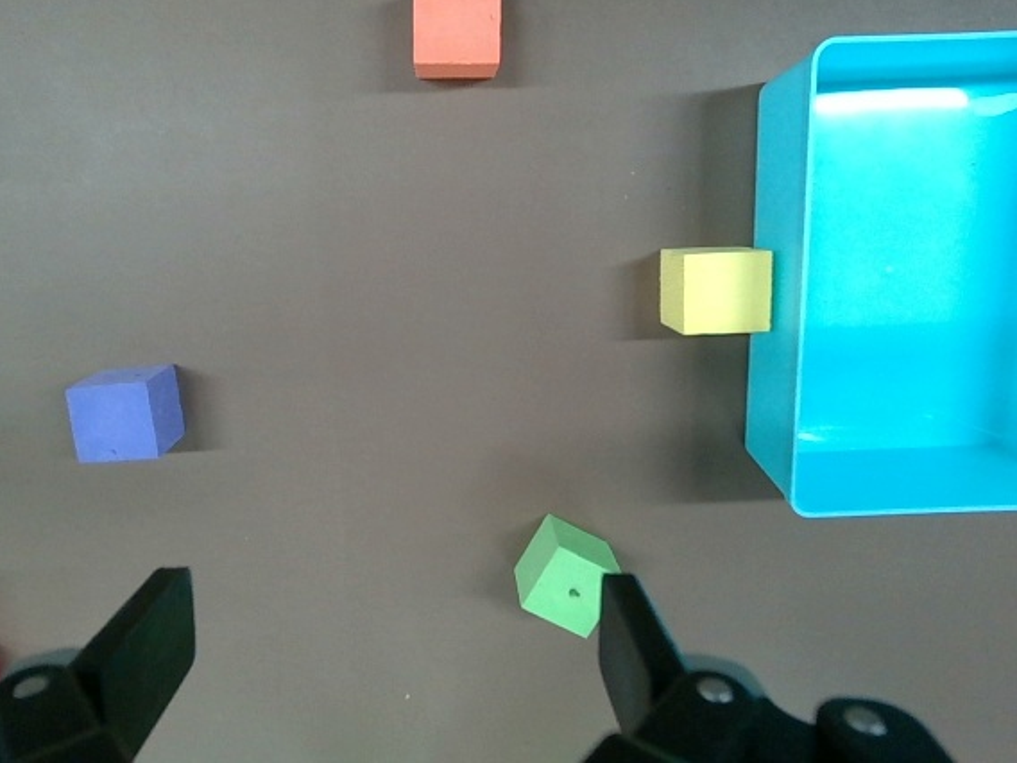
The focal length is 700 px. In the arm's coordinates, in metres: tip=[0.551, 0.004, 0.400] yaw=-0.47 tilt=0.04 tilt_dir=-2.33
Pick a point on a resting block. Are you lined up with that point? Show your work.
Resting block: pixel (564, 561)
Where the gripper would land: (435, 333)
Error right in the image ≈ 0.099 m
Error up in the image ≈ -0.172 m
Image right, in the arm's axes = (cos(yaw), sin(yaw)) = (cos(-0.47), sin(-0.47)) = (0.892, -0.453)
Image up, in the arm's axes = (-sin(yaw), cos(yaw)) = (0.453, 0.892)
Move = error right × image right + error up × image up = 0.099 × (0.892, -0.453) + (-0.172) × (0.453, 0.892) = (0.010, -0.198) m
New position = tip + move = (0.551, 0.004) + (0.010, -0.198) = (0.561, -0.194) m
Distance to move = √(0.010² + (-0.198)²) = 0.198 m
Lined up (within 0.02 m)? 0.198 ≥ 0.02, so no
